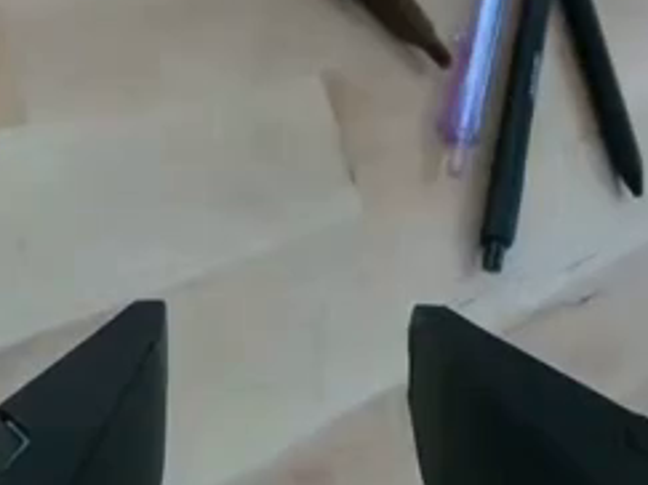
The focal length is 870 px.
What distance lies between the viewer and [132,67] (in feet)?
0.671

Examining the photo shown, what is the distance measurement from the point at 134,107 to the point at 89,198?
0.087 ft

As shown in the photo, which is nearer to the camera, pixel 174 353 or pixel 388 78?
pixel 174 353

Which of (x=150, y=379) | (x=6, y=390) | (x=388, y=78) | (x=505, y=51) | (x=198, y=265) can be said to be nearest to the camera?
(x=150, y=379)

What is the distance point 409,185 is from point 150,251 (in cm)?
9.7

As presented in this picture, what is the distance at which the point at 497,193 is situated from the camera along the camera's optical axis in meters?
0.290

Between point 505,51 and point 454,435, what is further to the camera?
point 505,51

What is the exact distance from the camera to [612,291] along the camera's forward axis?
1.099 ft

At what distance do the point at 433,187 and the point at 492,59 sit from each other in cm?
6.2

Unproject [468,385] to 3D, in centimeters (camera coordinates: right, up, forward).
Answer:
(1.4, -1.4, 8.7)

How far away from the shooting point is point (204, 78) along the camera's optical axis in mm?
220

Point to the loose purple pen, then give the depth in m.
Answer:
(486,6), 0.309 m

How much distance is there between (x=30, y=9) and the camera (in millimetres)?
188

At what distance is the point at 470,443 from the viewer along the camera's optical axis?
8.9cm

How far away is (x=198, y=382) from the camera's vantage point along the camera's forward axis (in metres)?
0.204

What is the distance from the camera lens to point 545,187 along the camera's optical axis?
31.7 cm

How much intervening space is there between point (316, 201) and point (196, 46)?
5.4 cm

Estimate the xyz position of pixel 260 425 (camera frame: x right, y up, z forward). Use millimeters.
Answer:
(-16, -45, 214)
